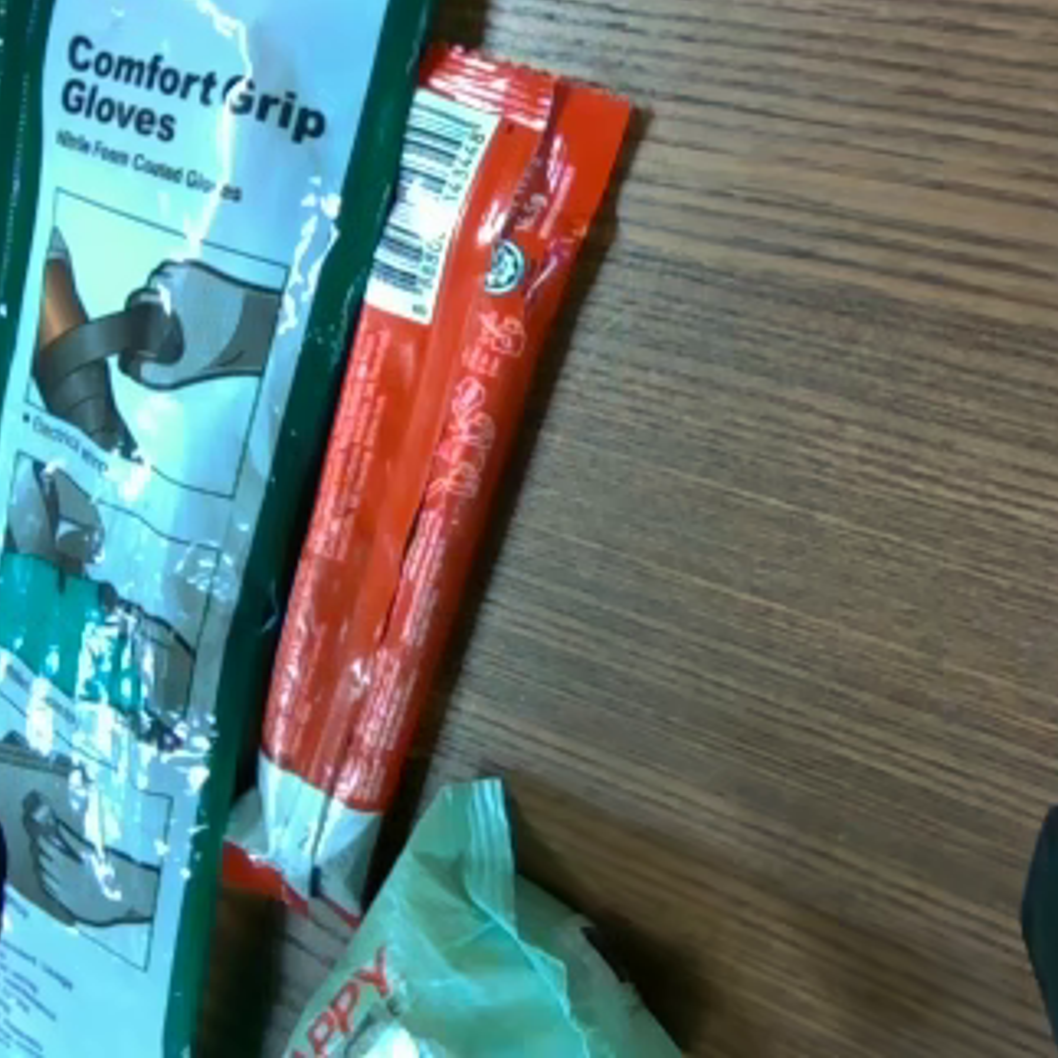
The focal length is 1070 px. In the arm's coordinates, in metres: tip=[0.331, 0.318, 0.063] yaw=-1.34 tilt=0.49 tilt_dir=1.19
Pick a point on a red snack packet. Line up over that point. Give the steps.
Red snack packet: pixel (512, 129)
Going straight down, the gripper lands at: (706, 629)
Error right in the picture ≈ -0.029 m
Error up in the picture ≈ 0.074 m
Picture right, in the arm's axes = (cos(yaw), sin(yaw)) = (cos(-1.34), sin(-1.34)) = (0.229, -0.973)
Picture up, in the arm's axes = (-sin(yaw), cos(yaw)) = (0.973, 0.229)
Move = error right * picture right + error up * picture up = -0.029 * (0.229, -0.973) + 0.074 * (0.973, 0.229) = (0.065, 0.045) m
Goal = tip + move = (0.331, 0.318) + (0.065, 0.045) = (0.396, 0.363) m
Distance to move = sqrt(0.065^2 + 0.045^2) = 0.079 m
Lined up already (within 0.02 m)? 0.079 >= 0.02, so no
